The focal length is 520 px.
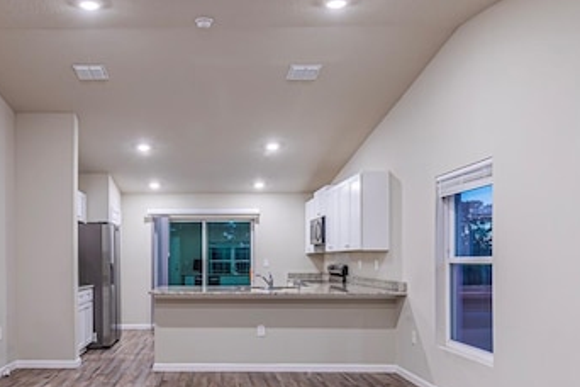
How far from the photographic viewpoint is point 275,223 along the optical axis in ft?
30.4

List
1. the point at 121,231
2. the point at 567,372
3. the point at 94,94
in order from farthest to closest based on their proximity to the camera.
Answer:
the point at 121,231
the point at 94,94
the point at 567,372

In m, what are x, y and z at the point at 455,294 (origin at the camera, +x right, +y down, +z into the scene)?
(1.37, 0.88, 4.72)

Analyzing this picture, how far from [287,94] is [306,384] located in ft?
9.52

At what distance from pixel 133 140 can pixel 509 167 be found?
425 cm

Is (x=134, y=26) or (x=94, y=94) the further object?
(x=94, y=94)

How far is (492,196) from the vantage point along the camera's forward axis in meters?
4.03

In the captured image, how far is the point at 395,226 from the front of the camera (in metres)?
5.81

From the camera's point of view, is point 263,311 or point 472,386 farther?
point 263,311

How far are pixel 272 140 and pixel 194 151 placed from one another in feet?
3.44

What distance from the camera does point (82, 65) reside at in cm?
464

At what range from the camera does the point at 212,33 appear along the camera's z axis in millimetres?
4387

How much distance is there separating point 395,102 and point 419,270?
178cm

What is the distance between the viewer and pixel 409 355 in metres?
5.33

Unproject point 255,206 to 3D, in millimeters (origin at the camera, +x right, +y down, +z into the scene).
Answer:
(-644, 237, 9235)

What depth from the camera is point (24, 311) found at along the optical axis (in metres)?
5.18

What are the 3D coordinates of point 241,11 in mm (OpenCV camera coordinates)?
(-376, -1297, 3943)

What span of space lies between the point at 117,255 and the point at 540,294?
19.8ft

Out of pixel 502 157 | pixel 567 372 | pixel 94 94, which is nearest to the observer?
pixel 567 372

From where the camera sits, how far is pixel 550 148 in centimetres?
345

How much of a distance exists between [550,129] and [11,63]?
420 cm

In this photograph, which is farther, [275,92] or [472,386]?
[275,92]

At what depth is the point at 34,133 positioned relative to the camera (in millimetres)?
5419
